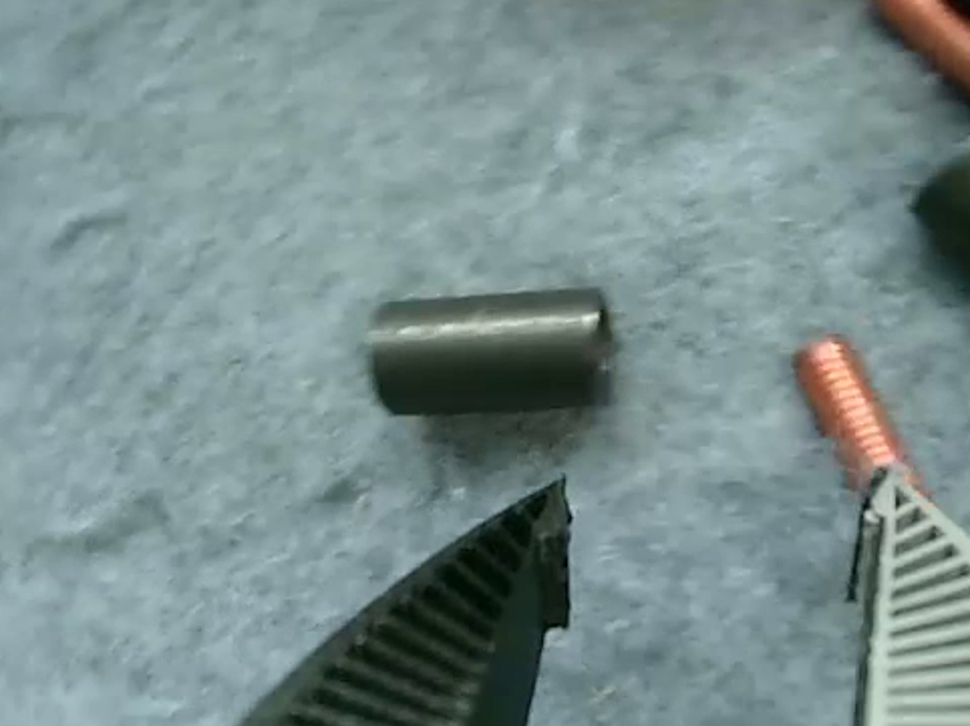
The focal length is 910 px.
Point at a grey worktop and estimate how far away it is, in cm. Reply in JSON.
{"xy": [214, 133], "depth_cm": 16.1}
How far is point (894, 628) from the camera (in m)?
0.10
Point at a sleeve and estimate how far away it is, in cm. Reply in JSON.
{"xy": [490, 350], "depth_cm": 13.1}
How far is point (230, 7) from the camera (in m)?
0.16
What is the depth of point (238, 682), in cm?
14.8
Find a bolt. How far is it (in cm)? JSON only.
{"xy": [850, 415], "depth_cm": 13.0}
